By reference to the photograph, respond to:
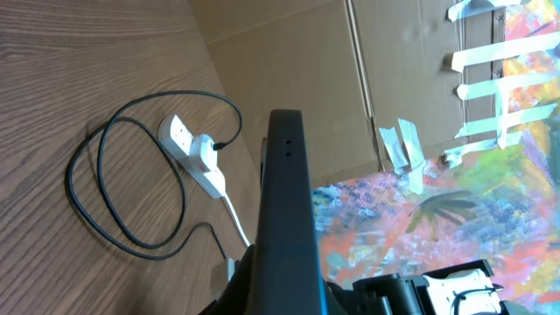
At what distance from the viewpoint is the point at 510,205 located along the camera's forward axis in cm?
113.5

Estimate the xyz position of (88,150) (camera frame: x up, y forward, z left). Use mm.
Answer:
(8, 319, 217)

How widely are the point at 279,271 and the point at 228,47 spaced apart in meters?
0.904

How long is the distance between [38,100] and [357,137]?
88.6cm

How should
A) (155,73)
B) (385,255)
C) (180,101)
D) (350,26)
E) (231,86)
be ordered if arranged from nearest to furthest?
(155,73), (180,101), (350,26), (231,86), (385,255)

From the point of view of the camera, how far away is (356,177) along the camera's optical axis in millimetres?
1073

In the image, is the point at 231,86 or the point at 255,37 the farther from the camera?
the point at 231,86

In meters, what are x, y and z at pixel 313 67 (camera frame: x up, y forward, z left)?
(0.284, 0.897, -0.104)

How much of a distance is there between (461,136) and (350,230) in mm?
555

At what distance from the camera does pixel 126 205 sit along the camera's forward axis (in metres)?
0.354

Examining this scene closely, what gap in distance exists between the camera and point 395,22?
836 millimetres

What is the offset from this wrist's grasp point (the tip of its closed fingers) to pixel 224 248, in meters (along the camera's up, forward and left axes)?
(-0.157, 0.500, 0.117)

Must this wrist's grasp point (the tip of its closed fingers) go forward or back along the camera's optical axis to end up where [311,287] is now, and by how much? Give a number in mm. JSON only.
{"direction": "back", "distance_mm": 34}

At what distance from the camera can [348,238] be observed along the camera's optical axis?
1222 millimetres

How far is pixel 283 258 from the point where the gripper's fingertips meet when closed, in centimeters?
3.0

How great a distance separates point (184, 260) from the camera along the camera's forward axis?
44.2 cm

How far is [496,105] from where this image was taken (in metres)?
0.947

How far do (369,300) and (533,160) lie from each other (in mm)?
1168

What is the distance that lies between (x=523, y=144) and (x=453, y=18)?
0.546m

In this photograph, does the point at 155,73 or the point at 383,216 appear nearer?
the point at 155,73

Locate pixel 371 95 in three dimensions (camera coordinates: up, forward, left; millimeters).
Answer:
(204, 933, -298)

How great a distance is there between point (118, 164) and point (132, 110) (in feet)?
0.327

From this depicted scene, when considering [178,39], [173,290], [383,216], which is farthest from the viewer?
[383,216]

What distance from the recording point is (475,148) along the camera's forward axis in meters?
1.021

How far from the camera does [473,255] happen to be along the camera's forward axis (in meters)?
1.262

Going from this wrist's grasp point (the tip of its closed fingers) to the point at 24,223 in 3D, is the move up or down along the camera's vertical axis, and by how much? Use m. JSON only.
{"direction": "down", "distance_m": 0.021}

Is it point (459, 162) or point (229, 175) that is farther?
point (459, 162)
